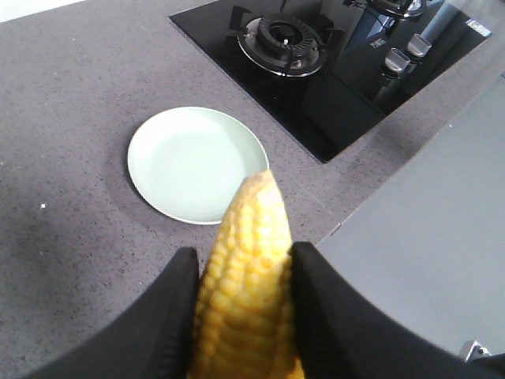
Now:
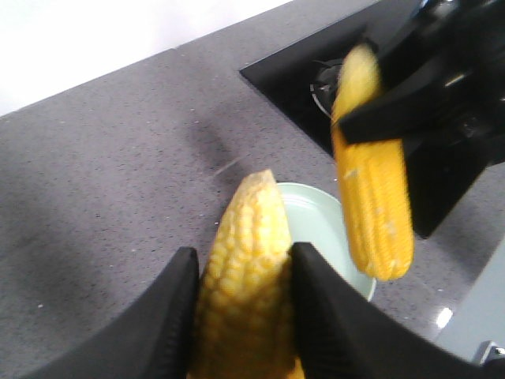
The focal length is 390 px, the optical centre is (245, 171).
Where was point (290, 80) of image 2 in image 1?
[218, 27]
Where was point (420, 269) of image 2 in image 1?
[315, 187]
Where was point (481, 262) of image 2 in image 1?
[375, 185]
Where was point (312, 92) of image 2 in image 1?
[238, 40]
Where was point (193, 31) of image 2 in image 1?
out of view
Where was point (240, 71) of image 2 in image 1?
[170, 17]
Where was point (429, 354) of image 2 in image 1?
on the gripper
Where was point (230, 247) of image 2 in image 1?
moved
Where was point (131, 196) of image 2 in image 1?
[48, 112]
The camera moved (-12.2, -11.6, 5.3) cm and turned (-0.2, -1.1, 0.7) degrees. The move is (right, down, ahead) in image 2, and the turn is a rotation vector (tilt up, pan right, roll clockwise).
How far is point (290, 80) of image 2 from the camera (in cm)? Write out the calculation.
Same point in image 1: (218, 27)
Lens distortion: small
Without the rotation = (218, 27) rotated by (0.2, 1.1, -0.7) degrees = (224, 26)
Disparity in x = 224 − 290 = -66 px
Pixels from centre = 224 − 245 = -21 px
Depth = (focal length × move right − pixels from centre × move ahead) ÷ disparity = (390 × (-12.2) − (-21) × 5.3) ÷ (-66) = (-4758 − (-111.3)) ÷ (-66) = -4646.7 ÷ (-66) = 70.4 cm
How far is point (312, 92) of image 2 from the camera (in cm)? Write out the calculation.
Same point in image 1: (238, 40)
Lens distortion: small
Without the rotation = (238, 40) rotated by (0.2, 1.1, -0.7) degrees = (244, 39)
Disparity in x = 244 − 312 = -68 px
Pixels from centre = 244 − 245 = -1 px
Depth = (focal length × move right − pixels from centre × move ahead) ÷ disparity = (390 × (-12.2) − (-1) × 5.3) ÷ (-68) = (-4758 − (-5.3)) ÷ (-68) = -4752.7 ÷ (-68) = 69.9 cm
